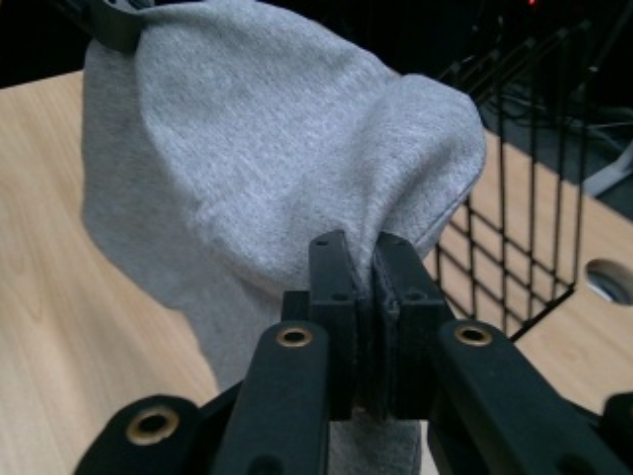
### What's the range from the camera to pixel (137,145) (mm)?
Somewhere near 191 mm.

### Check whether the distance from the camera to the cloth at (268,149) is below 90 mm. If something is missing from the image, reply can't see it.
No.

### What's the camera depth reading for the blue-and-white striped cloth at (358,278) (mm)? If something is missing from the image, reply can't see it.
can't see it

